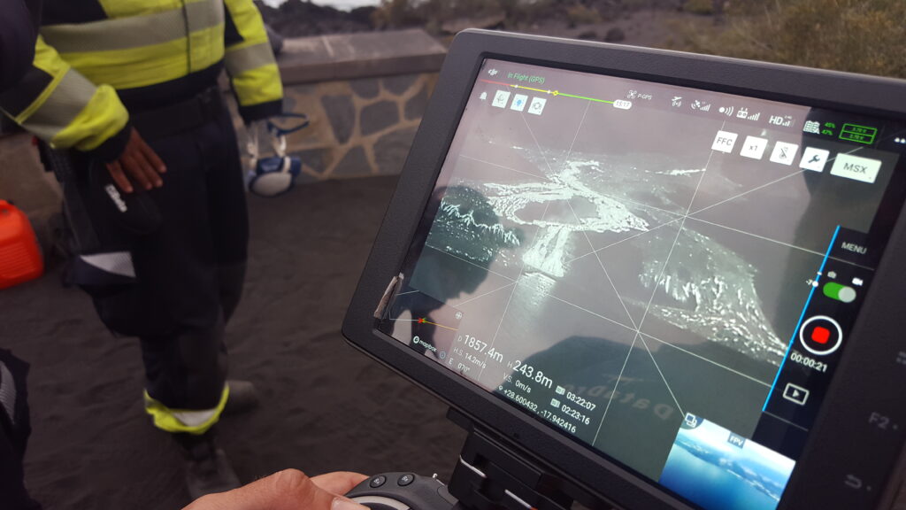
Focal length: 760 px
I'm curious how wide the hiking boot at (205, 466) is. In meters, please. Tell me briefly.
Probably around 0.13 meters.

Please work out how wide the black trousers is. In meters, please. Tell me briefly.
roughly 0.39 meters

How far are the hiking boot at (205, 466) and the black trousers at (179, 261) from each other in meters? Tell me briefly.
0.66 meters or so.

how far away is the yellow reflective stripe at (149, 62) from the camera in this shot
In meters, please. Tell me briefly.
Its depth is about 1.74 meters.

